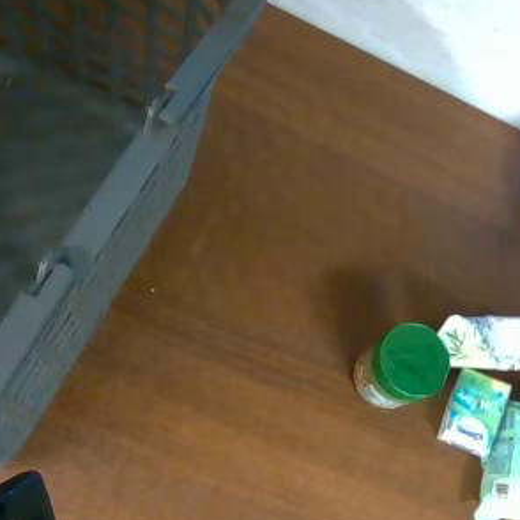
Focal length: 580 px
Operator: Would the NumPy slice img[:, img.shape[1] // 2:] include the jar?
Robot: yes
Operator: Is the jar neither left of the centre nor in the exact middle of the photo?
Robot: yes
